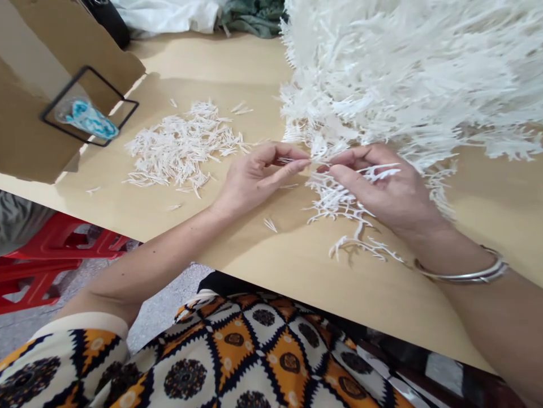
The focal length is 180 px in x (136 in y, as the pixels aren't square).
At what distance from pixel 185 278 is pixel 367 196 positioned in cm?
109.5

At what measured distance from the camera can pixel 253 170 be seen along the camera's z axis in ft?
0.67

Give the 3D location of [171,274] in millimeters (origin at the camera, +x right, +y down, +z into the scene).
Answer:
(-133, 126, 214)

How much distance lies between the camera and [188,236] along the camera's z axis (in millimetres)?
206

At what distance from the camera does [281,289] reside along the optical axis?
25.1cm

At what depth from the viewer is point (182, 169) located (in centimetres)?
28.1

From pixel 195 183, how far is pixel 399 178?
25.9 cm

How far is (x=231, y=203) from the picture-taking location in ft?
0.69

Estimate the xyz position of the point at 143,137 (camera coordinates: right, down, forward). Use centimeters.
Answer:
(-24.3, -17.0, 29.4)

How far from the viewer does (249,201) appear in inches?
8.46

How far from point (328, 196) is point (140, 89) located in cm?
47.5

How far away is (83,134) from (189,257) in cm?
38.7

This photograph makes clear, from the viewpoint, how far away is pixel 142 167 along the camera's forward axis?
277 millimetres

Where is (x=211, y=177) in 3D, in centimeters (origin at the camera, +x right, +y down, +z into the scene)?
(-10.1, -5.8, 28.2)

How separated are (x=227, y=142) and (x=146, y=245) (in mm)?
251

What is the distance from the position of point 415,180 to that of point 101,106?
0.54m

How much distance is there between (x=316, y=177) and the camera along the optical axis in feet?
0.86

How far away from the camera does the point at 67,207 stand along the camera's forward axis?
256 mm
